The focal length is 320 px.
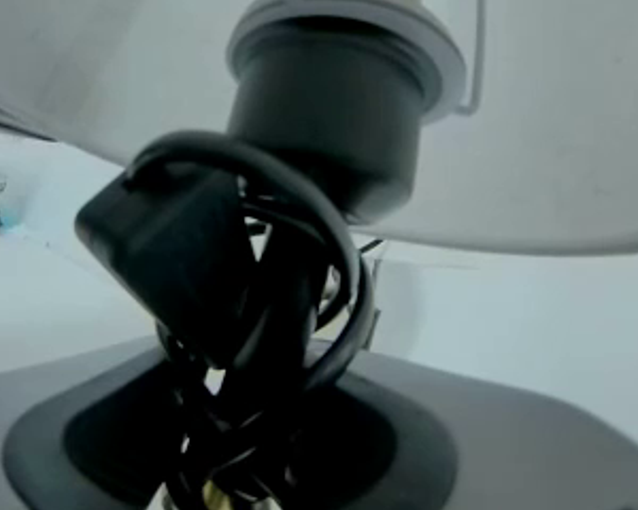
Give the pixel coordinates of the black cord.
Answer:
[360, 304]

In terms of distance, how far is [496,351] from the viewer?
1.552 feet

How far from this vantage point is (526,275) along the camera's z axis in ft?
1.50

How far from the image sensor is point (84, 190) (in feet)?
2.18

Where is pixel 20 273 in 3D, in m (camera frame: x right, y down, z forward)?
(-0.566, 0.068, 0.463)

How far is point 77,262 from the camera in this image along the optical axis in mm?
646

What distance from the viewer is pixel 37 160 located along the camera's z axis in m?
0.68

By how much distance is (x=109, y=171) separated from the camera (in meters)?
0.65

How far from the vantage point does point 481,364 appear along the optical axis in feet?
1.56

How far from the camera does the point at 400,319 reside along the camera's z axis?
0.50 meters
